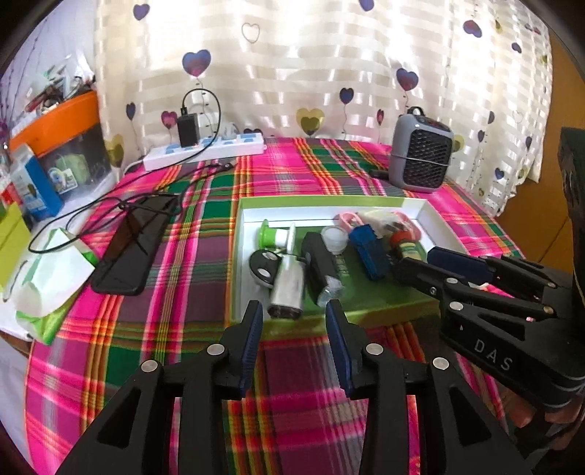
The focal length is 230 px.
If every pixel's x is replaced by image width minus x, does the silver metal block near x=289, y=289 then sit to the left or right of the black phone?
left
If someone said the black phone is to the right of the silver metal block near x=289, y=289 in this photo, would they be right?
no
